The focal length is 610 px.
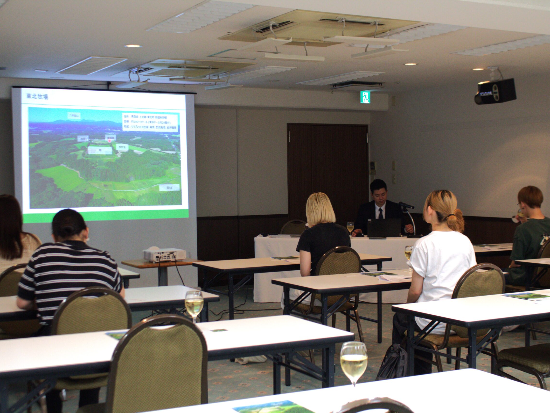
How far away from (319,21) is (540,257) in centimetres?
293

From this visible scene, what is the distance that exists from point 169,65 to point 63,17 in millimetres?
2083

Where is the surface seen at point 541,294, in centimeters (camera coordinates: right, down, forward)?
(159, 52, 365)

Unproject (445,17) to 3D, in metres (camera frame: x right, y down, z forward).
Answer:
(1.17, -1.30, 4.21)

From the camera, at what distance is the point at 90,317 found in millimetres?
2923

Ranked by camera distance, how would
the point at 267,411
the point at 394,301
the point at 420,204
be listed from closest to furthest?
the point at 267,411 → the point at 394,301 → the point at 420,204

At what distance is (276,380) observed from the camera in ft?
10.1

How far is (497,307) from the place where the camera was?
3.22 meters

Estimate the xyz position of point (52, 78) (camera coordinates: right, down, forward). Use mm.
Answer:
(-2766, -1584, 7603)

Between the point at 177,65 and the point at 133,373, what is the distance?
511 cm

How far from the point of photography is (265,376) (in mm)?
4477

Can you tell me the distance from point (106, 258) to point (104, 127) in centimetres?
473

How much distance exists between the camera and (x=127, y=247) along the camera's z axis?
7738mm

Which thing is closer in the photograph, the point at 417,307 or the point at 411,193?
the point at 417,307

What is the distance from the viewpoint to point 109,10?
14.7 feet

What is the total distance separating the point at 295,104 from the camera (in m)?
9.05

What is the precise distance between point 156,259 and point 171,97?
9.78 ft

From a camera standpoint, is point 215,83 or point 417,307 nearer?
point 417,307

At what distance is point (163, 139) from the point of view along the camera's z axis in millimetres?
7831

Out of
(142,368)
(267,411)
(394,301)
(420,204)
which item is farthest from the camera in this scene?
(420,204)

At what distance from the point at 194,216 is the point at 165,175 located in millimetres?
660

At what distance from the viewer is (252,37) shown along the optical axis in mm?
5461

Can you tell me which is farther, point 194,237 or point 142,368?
point 194,237
